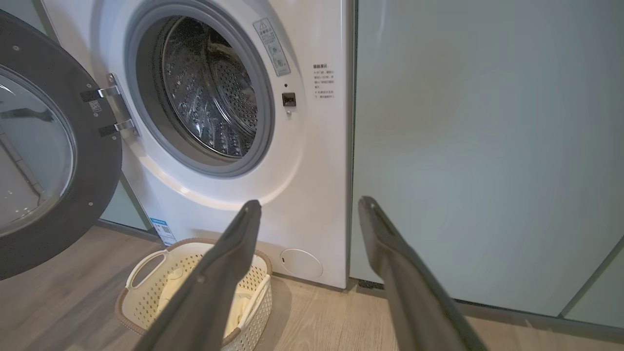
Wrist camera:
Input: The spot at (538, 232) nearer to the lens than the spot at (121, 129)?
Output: yes
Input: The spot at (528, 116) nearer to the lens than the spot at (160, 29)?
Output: yes
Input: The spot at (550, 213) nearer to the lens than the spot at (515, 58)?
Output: no
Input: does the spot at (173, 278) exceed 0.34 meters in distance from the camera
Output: yes
